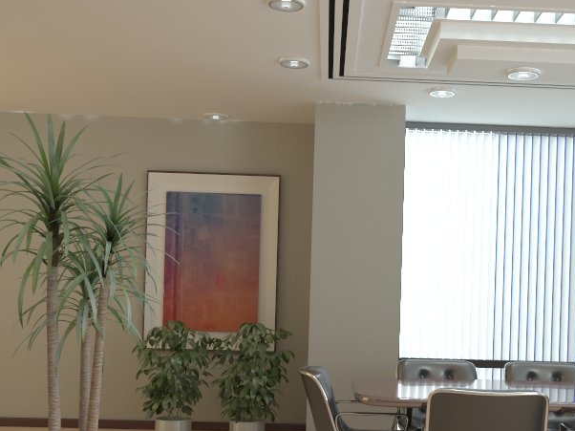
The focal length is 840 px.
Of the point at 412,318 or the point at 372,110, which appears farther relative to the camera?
the point at 412,318

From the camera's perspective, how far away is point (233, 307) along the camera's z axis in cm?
825

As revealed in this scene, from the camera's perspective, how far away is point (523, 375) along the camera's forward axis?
647cm

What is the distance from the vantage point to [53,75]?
7.11 meters

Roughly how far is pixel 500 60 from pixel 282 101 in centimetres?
261

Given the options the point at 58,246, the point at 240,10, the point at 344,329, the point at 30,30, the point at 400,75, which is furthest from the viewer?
the point at 344,329

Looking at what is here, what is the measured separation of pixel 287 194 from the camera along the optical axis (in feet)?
27.5

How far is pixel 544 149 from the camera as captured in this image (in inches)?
321

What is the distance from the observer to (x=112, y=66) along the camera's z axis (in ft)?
22.1

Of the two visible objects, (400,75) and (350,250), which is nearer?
(400,75)

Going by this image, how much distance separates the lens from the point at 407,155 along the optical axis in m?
8.24

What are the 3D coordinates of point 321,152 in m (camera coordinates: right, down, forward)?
(0.30, -0.55, 7.47)

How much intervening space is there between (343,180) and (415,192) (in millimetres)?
1032

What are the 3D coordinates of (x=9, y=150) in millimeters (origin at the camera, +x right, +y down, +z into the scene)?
(-2679, -608, 8554)

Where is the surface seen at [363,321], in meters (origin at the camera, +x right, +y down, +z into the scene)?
(0.66, 0.93, 7.30)

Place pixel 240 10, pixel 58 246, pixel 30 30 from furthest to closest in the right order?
pixel 30 30 → pixel 240 10 → pixel 58 246

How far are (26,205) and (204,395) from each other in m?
2.52

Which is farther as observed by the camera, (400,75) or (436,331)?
(436,331)

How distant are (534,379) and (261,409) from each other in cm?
237

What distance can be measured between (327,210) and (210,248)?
1.47 metres

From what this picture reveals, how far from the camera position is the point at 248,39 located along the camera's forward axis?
586cm

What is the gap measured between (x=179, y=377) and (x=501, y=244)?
3.32 metres

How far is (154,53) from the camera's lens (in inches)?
248
